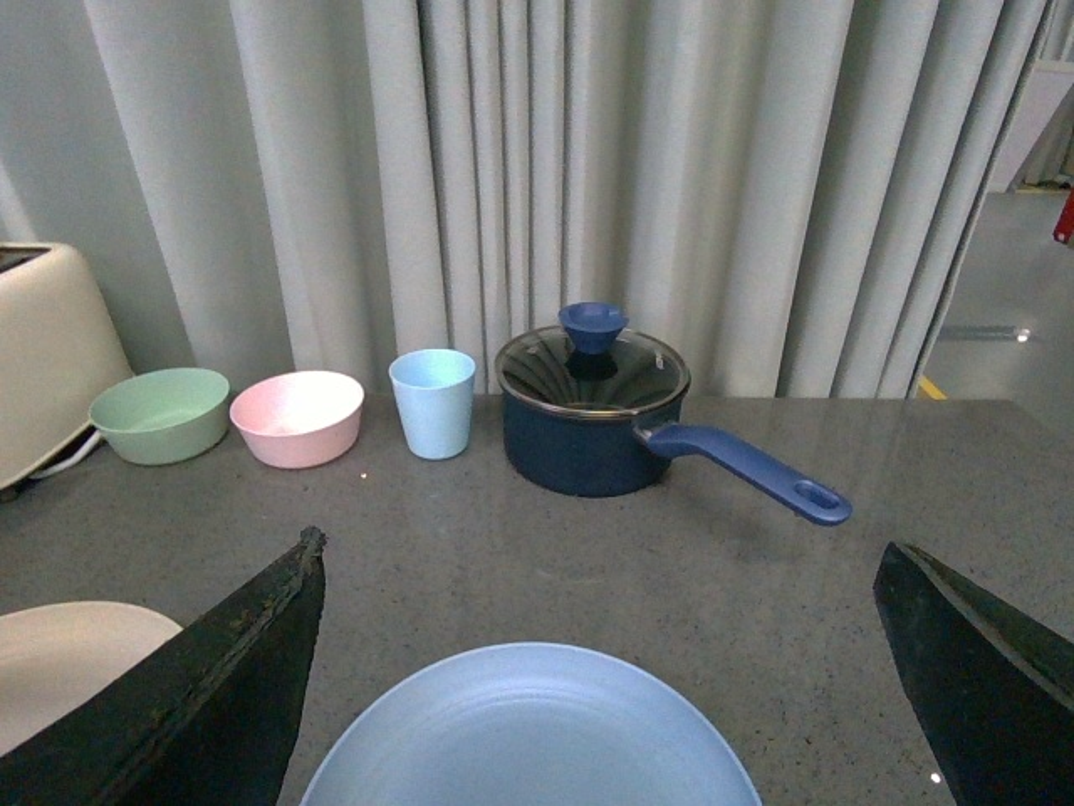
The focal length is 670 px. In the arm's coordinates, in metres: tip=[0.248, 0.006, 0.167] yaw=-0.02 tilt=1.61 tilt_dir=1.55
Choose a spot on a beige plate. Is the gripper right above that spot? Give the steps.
Beige plate: at (64, 650)
Going straight down, the gripper lands: below the picture
Error right in the picture ≈ -0.304 m
Error up in the picture ≈ 0.209 m
Picture right, in the arm's axes = (cos(yaw), sin(yaw)) = (cos(-0.02), sin(-0.02)) = (1.000, -0.020)
Picture up, in the arm's axes = (-sin(yaw), cos(yaw)) = (0.020, 1.000)
Move = error right × picture right + error up × picture up = -0.304 × (1.000, -0.020) + 0.209 × (0.020, 1.000) = (-0.300, 0.215) m
Goal = tip + move = (0.248, 0.006) + (-0.300, 0.215) = (-0.052, 0.221) m
Length of the move = √((-0.300)² + 0.215²) = 0.369 m
Lined up (within 0.02 m)? 0.369 ≥ 0.02, so no
